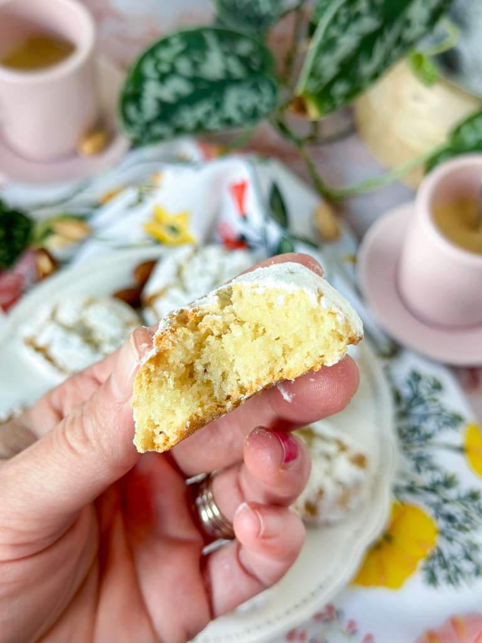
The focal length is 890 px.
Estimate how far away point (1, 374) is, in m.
0.248
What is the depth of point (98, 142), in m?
0.284
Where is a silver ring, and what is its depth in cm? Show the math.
Position in the image: (212, 512)
Edges: (202, 481), (223, 539)
Size in pixels = √((223 - 202)² + (539 - 481)²) = 62 px
Real size ≈ 1.6 cm
Distance = focal length × real size / size in pixels = 890 × 1.6 / 62 = 23.0 cm
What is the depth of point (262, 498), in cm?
21.6
